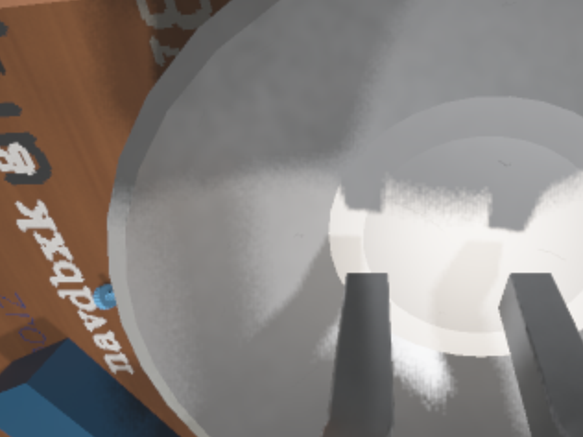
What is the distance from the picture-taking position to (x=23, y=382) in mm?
155

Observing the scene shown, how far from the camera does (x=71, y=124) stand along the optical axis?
4.78 inches

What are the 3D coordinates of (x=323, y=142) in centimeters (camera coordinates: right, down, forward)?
(0.7, -1.5, 9.2)

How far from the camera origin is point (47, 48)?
4.42 inches

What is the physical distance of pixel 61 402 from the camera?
0.16 metres

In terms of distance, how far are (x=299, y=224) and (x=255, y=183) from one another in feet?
0.06

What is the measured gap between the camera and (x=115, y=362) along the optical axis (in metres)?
0.17

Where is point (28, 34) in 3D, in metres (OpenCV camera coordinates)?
(-0.056, -0.040, 0.112)

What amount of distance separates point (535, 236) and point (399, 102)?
0.04 metres

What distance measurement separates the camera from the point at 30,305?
0.17m

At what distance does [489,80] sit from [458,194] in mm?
26

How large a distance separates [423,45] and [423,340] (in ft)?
0.26

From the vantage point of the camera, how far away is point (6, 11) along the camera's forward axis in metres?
0.11

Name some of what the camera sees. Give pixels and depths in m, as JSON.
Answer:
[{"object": "block", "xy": [89, 428], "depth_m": 0.162}, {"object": "bowl", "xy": [487, 153], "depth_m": 0.090}, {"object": "bolt", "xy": [104, 297], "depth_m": 0.145}]

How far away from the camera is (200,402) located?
10.2 centimetres
